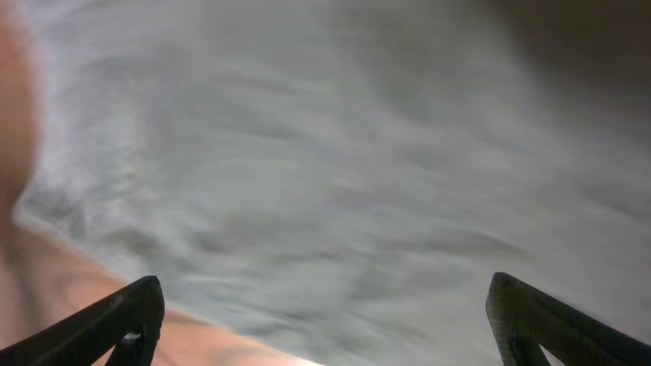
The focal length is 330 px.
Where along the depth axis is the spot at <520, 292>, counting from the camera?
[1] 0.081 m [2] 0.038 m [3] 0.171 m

[1] 0.081 m

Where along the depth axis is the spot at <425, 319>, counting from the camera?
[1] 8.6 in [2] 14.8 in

[1] 8.6 in

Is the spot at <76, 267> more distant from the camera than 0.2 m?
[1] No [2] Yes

[2] Yes

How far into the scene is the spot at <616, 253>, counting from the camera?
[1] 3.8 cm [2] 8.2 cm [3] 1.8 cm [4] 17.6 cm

[4] 17.6 cm

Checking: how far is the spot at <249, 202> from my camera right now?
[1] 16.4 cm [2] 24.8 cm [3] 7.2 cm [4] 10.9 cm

[2] 24.8 cm

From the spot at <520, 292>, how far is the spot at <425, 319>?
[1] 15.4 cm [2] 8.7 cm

[1] 15.4 cm

